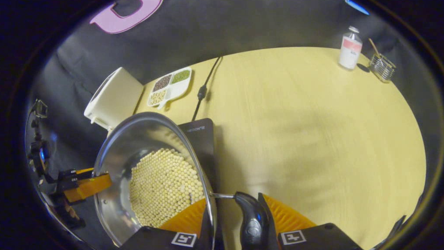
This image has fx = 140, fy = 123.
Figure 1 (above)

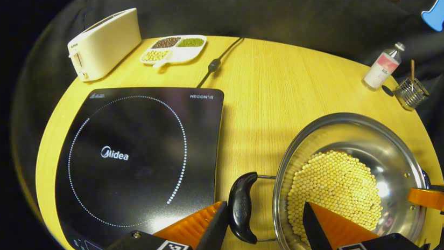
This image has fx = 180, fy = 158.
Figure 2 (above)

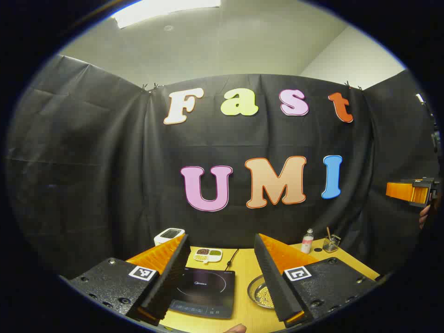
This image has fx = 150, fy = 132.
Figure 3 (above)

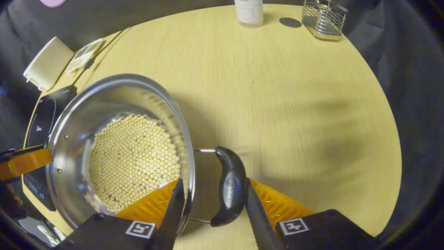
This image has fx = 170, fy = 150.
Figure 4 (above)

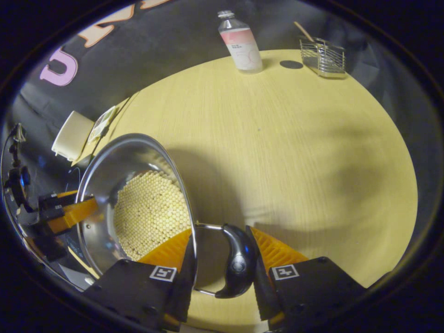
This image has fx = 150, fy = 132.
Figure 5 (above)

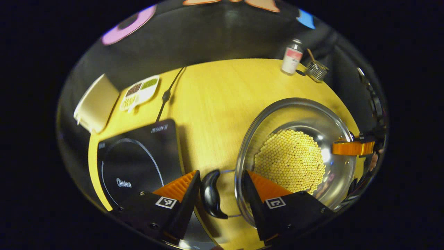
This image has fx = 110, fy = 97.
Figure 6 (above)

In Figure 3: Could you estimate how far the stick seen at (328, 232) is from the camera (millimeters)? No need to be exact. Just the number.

639

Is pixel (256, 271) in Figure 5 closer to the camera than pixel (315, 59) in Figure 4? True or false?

True.

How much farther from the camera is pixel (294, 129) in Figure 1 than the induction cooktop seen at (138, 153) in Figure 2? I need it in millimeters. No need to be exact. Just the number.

50

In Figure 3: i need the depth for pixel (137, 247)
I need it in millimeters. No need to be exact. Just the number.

708

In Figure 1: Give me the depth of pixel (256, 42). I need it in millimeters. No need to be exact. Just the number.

402

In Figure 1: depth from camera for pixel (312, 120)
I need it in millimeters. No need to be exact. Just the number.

239

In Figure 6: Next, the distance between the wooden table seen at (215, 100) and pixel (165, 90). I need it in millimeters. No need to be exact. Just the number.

169

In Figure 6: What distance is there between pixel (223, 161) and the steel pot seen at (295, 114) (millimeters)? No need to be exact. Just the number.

160

